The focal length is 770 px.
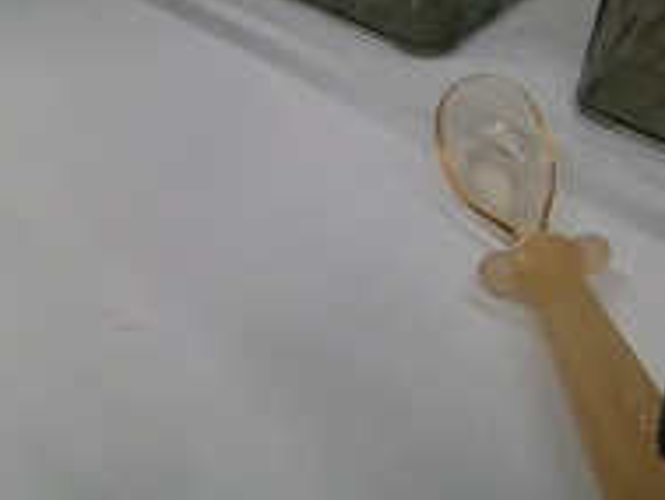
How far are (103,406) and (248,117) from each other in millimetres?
97

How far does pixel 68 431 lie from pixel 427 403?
7.1 centimetres

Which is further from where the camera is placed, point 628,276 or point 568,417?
point 628,276

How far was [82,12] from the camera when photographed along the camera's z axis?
257 millimetres

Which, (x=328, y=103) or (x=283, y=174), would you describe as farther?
(x=328, y=103)

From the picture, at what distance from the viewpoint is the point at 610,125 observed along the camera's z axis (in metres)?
0.21

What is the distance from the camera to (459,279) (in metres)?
0.18

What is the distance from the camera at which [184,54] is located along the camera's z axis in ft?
0.78

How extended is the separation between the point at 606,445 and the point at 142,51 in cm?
17.6

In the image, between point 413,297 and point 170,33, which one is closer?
point 413,297

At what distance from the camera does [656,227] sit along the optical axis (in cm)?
18.9

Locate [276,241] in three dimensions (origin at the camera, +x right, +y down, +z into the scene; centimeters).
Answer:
(-1.4, -0.2, 18.3)

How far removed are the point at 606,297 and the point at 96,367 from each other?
111mm

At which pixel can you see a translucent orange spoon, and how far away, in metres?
[571,353], 0.155 metres

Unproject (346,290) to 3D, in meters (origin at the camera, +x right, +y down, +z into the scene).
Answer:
(0.003, 0.009, 0.173)

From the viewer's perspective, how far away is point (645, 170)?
0.20 m

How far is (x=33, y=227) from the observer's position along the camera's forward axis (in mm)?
186

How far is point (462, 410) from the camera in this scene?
153 mm
